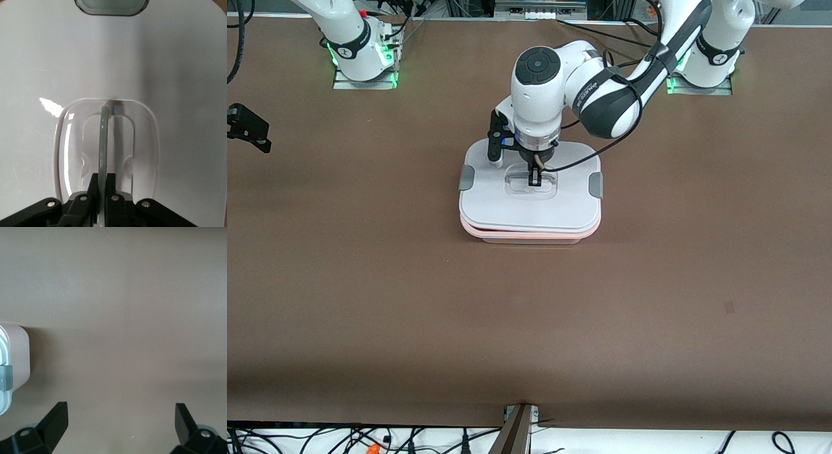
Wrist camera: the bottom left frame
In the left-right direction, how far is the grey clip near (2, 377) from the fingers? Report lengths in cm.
left 31.0 centimetres
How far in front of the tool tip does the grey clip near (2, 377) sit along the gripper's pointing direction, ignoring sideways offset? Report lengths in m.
0.273 metres
